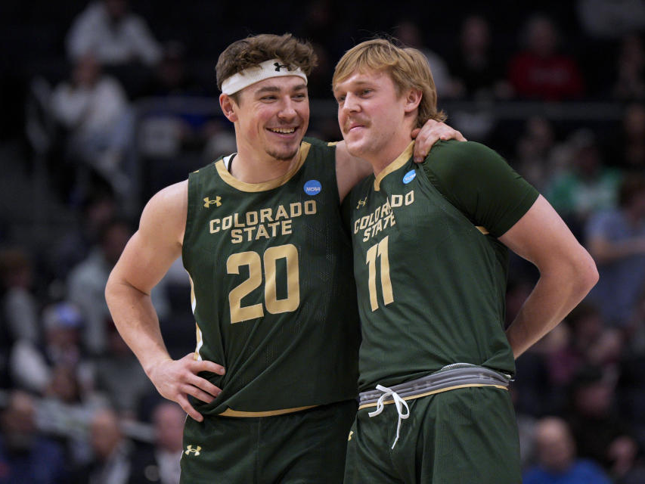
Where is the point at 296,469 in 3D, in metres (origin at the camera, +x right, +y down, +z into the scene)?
(-0.11, 0.91, 8.85)

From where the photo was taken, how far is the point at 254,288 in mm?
8979

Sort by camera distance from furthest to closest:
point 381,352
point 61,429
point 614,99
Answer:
point 614,99
point 61,429
point 381,352

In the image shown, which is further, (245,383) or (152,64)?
(152,64)

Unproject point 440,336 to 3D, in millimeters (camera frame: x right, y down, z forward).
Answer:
(416, 332, 7774)

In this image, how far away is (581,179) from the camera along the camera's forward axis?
21.6 m

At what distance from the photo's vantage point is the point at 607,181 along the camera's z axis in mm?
21719

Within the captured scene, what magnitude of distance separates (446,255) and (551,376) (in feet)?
36.4

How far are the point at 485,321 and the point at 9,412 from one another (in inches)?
387

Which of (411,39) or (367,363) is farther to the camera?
(411,39)

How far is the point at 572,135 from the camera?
22828 millimetres

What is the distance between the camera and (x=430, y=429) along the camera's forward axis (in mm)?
7694

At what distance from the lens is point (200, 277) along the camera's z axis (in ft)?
30.2

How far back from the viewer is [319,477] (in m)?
8.82

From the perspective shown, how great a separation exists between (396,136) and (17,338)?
11597 millimetres

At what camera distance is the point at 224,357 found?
9.10 m

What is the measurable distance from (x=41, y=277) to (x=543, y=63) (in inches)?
250

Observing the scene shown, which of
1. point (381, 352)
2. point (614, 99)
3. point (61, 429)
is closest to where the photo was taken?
point (381, 352)

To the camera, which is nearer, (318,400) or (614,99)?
(318,400)

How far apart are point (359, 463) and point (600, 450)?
8874 mm

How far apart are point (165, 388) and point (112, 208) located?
11.8 metres

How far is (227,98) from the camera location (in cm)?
934

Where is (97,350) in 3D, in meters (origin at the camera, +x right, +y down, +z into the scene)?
(-2.01, 0.97, 19.71)
